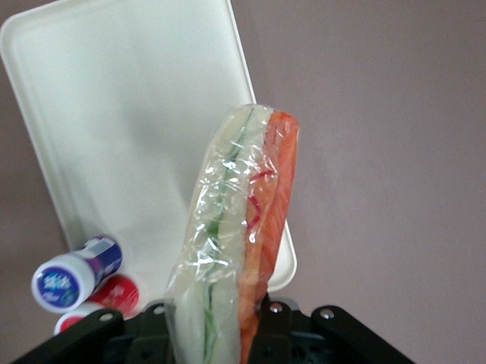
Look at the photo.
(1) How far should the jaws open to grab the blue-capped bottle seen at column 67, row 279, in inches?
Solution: 1.9
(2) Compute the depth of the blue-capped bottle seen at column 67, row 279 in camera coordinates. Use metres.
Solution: 0.283
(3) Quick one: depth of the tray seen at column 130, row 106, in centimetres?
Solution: 33.8
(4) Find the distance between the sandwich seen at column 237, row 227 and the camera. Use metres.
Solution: 0.120
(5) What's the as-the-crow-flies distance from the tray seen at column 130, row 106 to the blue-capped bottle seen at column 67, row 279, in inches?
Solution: 7.7
